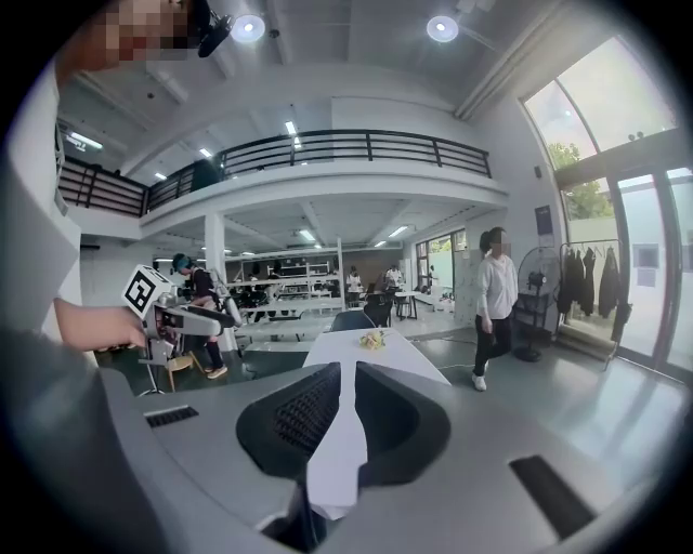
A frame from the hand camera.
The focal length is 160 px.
1. From the camera's point of view, is the point at (x=444, y=315) or the point at (x=275, y=369) farther away?
A: the point at (x=444, y=315)
B: the point at (x=275, y=369)
A
2. Assess if the point at (x=460, y=220) is at a larger distance from the camera than the point at (x=448, y=173).
A: Yes
B: No
A
3. Where along the depth axis is the point at (x=461, y=197), counting from the camera?
A: 7.9 feet
B: 4.2 feet
A
4. I'd like the distance from the camera to the point at (x=376, y=359).
A: 4.8 feet
B: 1.8 feet
C: 2.9 feet
D: 7.9 feet
C
5. What is the distance between the camera and the point at (x=383, y=238)?
A: 33.5 feet
B: 9.3 feet
C: 17.6 feet
C
6. How far is the point at (x=444, y=315) away from the point at (x=461, y=197)?
A: 17.9 feet
B: 11.7 feet
C: 7.7 feet
B
7. Give an estimate of the distance between the point at (x=448, y=173) and the point at (x=376, y=359).
A: 10.4 feet
B: 5.1 feet
A
8. How far is the point at (x=460, y=220) away from the point at (x=275, y=369)?
A: 18.3 feet
B: 26.9 feet
A
